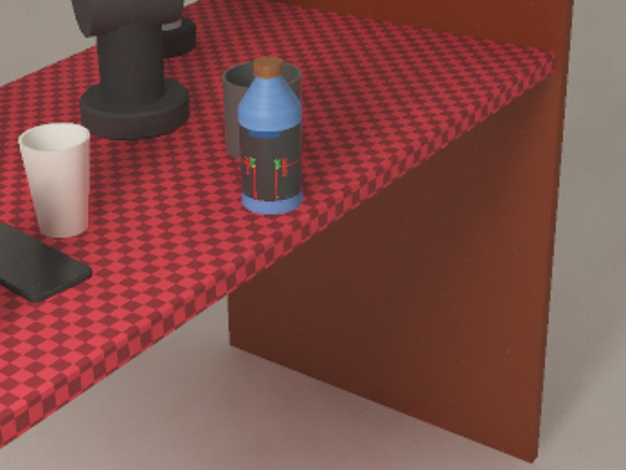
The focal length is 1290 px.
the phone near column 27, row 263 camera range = 1.26 m
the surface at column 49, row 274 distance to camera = 1.24 m
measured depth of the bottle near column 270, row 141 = 1.33 m
